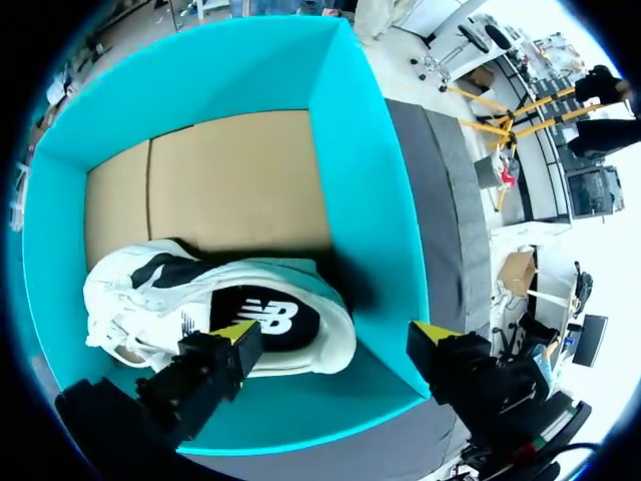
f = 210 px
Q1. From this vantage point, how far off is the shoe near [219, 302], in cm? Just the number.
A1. 14.8

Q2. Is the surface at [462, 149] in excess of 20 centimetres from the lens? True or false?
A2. true

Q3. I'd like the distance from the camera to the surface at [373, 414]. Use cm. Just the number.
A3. 10.2

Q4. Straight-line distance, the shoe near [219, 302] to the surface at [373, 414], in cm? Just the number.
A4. 14.1

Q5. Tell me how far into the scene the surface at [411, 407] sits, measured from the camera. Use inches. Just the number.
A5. 4.1

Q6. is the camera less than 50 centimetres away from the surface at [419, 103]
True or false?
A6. false

